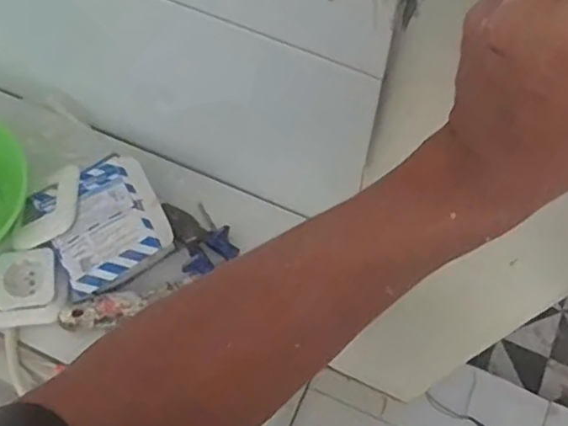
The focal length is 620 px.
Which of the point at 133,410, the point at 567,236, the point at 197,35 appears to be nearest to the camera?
the point at 133,410

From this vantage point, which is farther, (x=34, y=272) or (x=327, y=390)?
(x=327, y=390)

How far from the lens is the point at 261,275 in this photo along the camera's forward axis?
0.308 metres

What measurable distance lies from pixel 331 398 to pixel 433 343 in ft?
0.882

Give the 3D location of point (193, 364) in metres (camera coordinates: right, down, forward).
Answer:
(-0.043, 0.073, 0.301)

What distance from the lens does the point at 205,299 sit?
31.3 centimetres

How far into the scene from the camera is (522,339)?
156.2 cm

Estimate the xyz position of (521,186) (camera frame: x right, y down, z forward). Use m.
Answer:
(0.102, -0.011, 0.266)

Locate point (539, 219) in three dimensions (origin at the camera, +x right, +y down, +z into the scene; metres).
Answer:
(0.553, 0.014, 1.339)

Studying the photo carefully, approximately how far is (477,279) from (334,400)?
0.428 metres

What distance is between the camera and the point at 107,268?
23.23 inches

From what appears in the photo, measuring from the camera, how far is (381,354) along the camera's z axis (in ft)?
4.730

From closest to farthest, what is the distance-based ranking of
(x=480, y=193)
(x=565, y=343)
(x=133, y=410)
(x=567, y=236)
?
1. (x=480, y=193)
2. (x=133, y=410)
3. (x=567, y=236)
4. (x=565, y=343)

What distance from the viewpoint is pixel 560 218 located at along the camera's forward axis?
4.373ft

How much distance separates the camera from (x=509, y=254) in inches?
54.34

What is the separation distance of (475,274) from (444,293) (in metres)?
0.080

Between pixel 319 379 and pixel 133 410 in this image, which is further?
pixel 319 379

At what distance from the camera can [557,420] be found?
1.434 m

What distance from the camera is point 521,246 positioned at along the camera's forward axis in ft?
4.504

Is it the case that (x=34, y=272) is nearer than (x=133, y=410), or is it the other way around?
(x=133, y=410)

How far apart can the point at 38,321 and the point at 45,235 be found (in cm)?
8.4

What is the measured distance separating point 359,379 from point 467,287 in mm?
325

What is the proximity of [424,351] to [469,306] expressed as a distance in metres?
0.147
